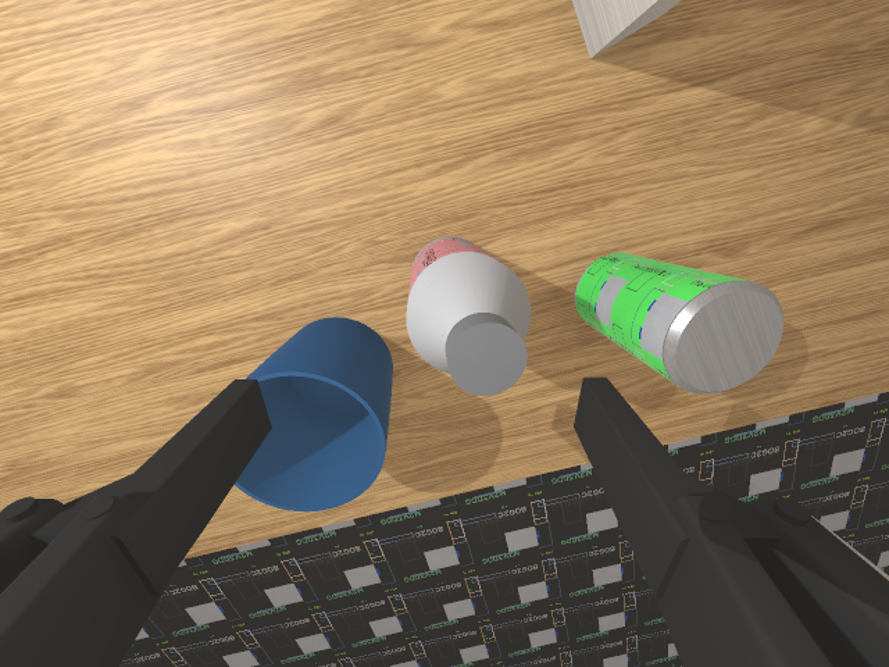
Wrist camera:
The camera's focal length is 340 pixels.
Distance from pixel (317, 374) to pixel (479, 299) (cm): 10.1
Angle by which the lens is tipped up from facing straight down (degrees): 20
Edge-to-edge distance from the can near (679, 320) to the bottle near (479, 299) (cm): 7.4
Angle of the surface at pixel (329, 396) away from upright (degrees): 90
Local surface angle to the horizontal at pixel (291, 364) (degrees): 90
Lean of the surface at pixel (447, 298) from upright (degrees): 30
